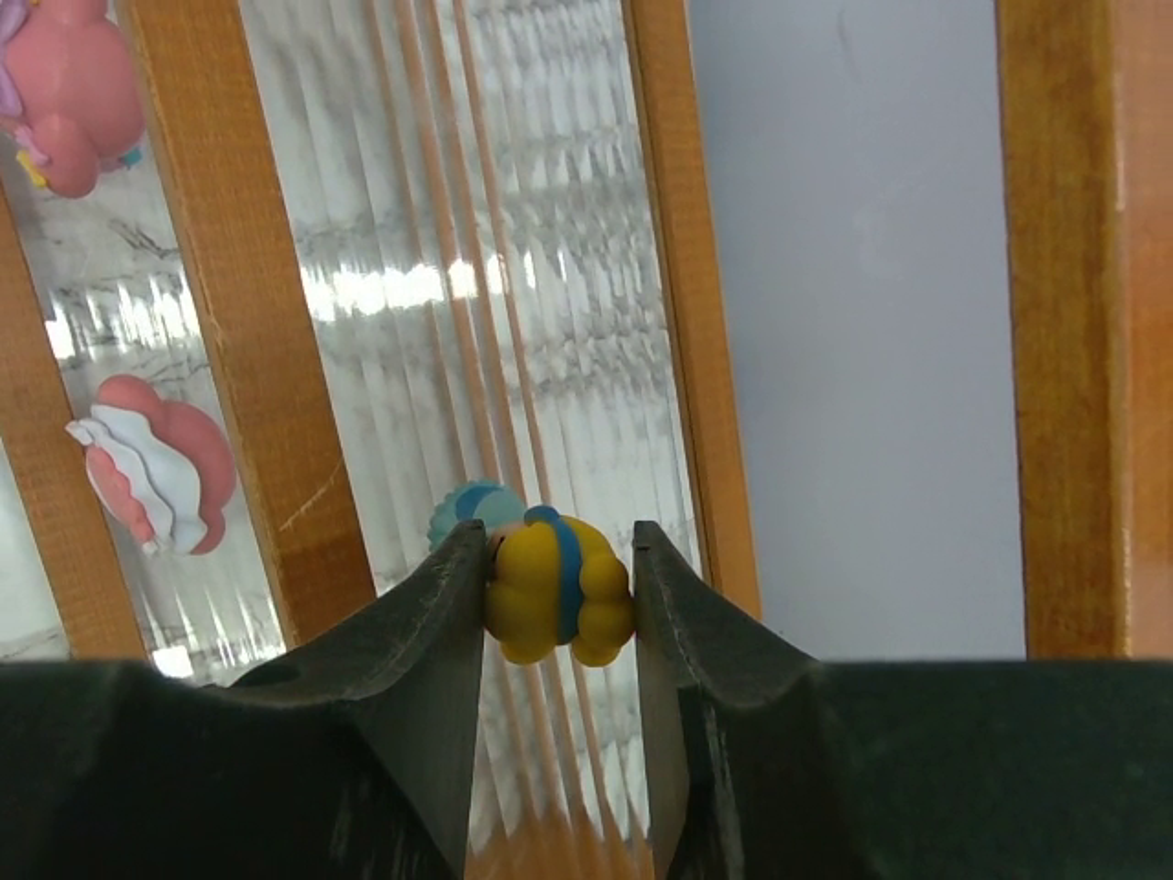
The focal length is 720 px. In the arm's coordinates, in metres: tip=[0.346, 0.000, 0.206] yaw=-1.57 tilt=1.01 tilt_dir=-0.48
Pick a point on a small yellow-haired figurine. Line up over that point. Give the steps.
Small yellow-haired figurine: at (559, 591)
Where the gripper would land: (562, 538)
Error right in the picture ≈ -0.010 m
Error up in the picture ≈ -0.007 m
Picture right, in the arm's axes = (cos(yaw), sin(yaw)) = (cos(-1.57), sin(-1.57)) = (0.001, -1.000)
Picture up, in the arm's axes = (-sin(yaw), cos(yaw)) = (1.000, 0.001)
Move = error right * picture right + error up * picture up = -0.010 * (0.001, -1.000) + (-0.007) * (1.000, 0.001) = (-0.007, 0.010) m
Target = tip + move = (0.346, 0.000) + (-0.007, 0.010) = (0.339, 0.010) m
Length of the move = sqrt((-0.007)^2 + 0.010^2) = 0.012 m
Lined up before moving (within 0.02 m)? 0.012 < 0.02, so yes
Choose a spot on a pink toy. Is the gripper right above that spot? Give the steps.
Pink toy: at (160, 468)
Where the gripper would land: (562, 538)
Error right in the picture ≈ -0.061 m
Error up in the picture ≈ 0.013 m
Picture right, in the arm's axes = (cos(yaw), sin(yaw)) = (cos(-1.57), sin(-1.57)) = (0.001, -1.000)
Picture up, in the arm's axes = (-sin(yaw), cos(yaw)) = (1.000, 0.001)
Move = error right * picture right + error up * picture up = -0.061 * (0.001, -1.000) + 0.013 * (1.000, 0.001) = (0.013, 0.061) m
Target = tip + move = (0.346, 0.000) + (0.013, 0.061) = (0.359, 0.061) m
Length of the move = sqrt(0.013^2 + 0.061^2) = 0.062 m
Lined up (within 0.02 m)? 0.062 >= 0.02, so no
